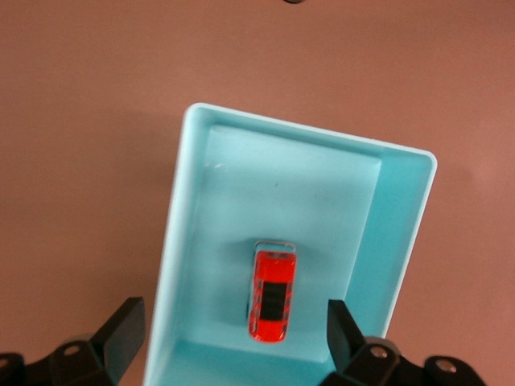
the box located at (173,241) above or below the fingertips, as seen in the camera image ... Above.
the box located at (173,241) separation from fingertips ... 17.7 cm.
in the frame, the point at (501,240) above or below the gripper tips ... Above.
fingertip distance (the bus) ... 20.3 cm.
